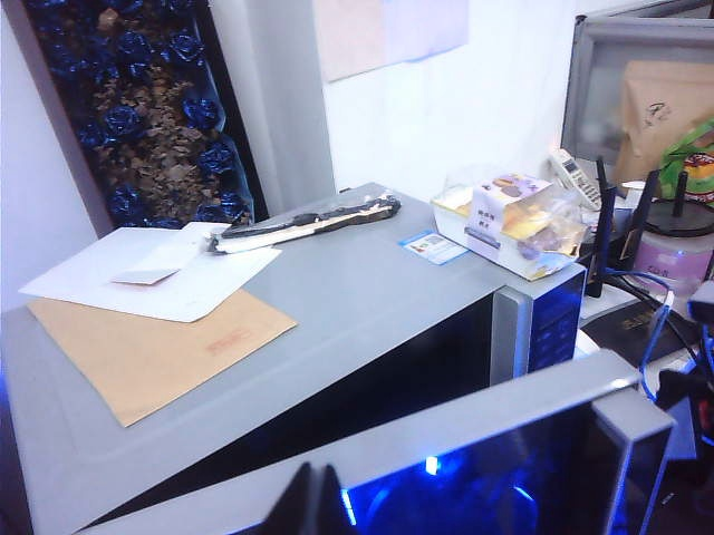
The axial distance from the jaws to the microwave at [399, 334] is 26 cm.
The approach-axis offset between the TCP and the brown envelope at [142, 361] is 24 cm.
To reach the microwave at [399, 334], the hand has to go right.
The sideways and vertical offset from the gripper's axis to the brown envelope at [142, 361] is 16 cm to the left and 17 cm down.
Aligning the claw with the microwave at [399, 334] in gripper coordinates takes 3 cm to the right and 16 cm down.
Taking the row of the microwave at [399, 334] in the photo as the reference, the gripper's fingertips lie below it.
